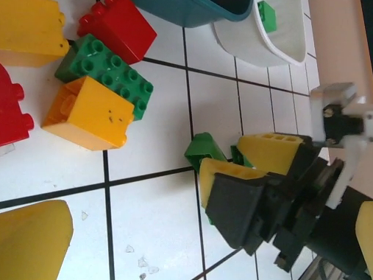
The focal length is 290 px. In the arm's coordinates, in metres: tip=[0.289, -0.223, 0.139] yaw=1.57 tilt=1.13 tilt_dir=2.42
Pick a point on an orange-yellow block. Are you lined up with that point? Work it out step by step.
Orange-yellow block: pixel (86, 114)
Where the gripper would land if it went straight down: (30, 205)
Offset right in the picture ≈ 0.009 m
Offset up in the picture ≈ 0.052 m
Picture right, in the arm's axes = (cos(yaw), sin(yaw)) = (cos(1.57), sin(1.57)) = (0.001, 1.000)
Picture up, in the arm's axes = (-sin(yaw), cos(yaw)) = (-1.000, 0.001)
Move = offset right · picture right + offset up · picture up = 0.009 · (0.001, 1.000) + 0.052 · (-1.000, 0.001) = (-0.052, 0.009) m
Target = tip + move = (0.289, -0.223) + (-0.052, 0.009) = (0.237, -0.214) m
Length of the move = √((-0.052)² + 0.009²) = 0.053 m
Lined up (within 0.02 m)? 0.053 ≥ 0.02, so no
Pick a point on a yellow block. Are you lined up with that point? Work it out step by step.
Yellow block: pixel (17, 22)
Where the gripper would land if it went straight down: (30, 205)
Offset right in the picture ≈ -0.036 m
Offset up in the picture ≈ 0.090 m
Picture right, in the arm's axes = (cos(yaw), sin(yaw)) = (cos(1.57), sin(1.57)) = (0.001, 1.000)
Picture up, in the arm's axes = (-sin(yaw), cos(yaw)) = (-1.000, 0.001)
Move = offset right · picture right + offset up · picture up = -0.036 · (0.001, 1.000) + 0.090 · (-1.000, 0.001) = (-0.090, -0.036) m
Target = tip + move = (0.289, -0.223) + (-0.090, -0.036) = (0.199, -0.259) m
Length of the move = √((-0.090)² + (-0.036)²) = 0.097 m
Lined up (within 0.02 m)? 0.097 ≥ 0.02, so no
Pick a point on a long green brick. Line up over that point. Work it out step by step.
Long green brick: pixel (104, 74)
Where the gripper would land if it went straight down: (30, 205)
Offset right in the picture ≈ 0.022 m
Offset up in the picture ≈ 0.083 m
Picture right, in the arm's axes = (cos(yaw), sin(yaw)) = (cos(1.57), sin(1.57)) = (0.001, 1.000)
Picture up, in the arm's axes = (-sin(yaw), cos(yaw)) = (-1.000, 0.001)
Move = offset right · picture right + offset up · picture up = 0.022 · (0.001, 1.000) + 0.083 · (-1.000, 0.001) = (-0.083, 0.022) m
Target = tip + move = (0.289, -0.223) + (-0.083, 0.022) = (0.206, -0.201) m
Length of the move = √((-0.083)² + 0.022²) = 0.086 m
Lined up before moving (within 0.02 m)? 0.086 ≥ 0.02, so no
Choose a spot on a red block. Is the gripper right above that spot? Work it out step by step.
Red block: pixel (117, 22)
Where the gripper would land if it went straight down: (30, 205)
Offset right in the picture ≈ 0.021 m
Offset up in the picture ≈ 0.118 m
Picture right, in the arm's axes = (cos(yaw), sin(yaw)) = (cos(1.57), sin(1.57)) = (0.001, 1.000)
Picture up, in the arm's axes = (-sin(yaw), cos(yaw)) = (-1.000, 0.001)
Move = offset right · picture right + offset up · picture up = 0.021 · (0.001, 1.000) + 0.118 · (-1.000, 0.001) = (-0.118, 0.021) m
Target = tip + move = (0.289, -0.223) + (-0.118, 0.021) = (0.171, -0.202) m
Length of the move = √((-0.118)² + 0.021²) = 0.120 m
Lined up (within 0.02 m)? 0.120 ≥ 0.02, so no
